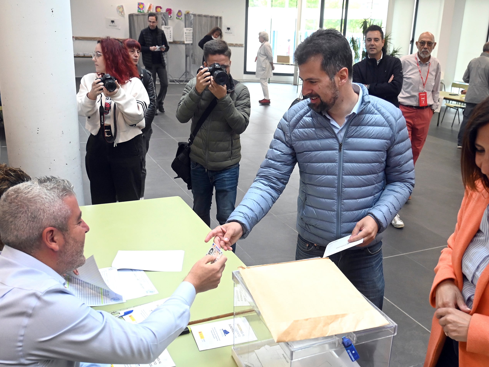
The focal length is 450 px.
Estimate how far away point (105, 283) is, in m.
1.85
